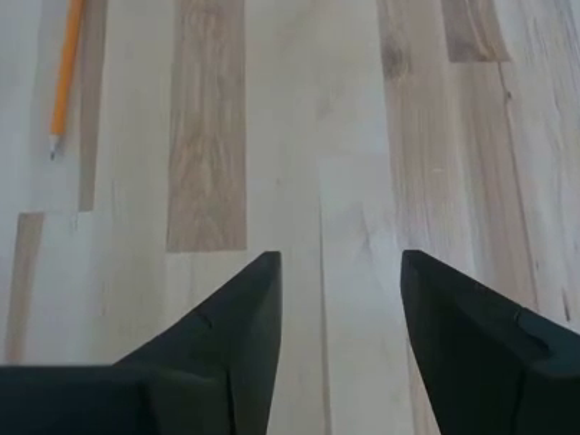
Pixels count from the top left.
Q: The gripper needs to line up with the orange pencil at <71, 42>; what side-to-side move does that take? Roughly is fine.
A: 16 cm left
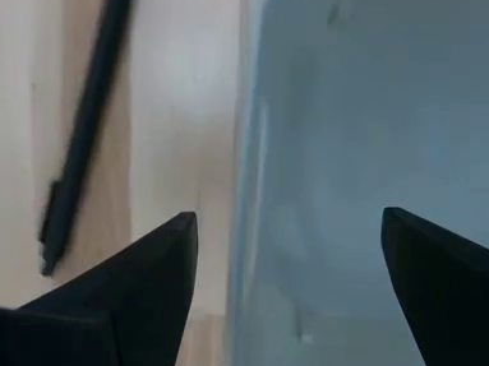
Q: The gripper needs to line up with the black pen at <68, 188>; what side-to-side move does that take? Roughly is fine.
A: 9 cm left
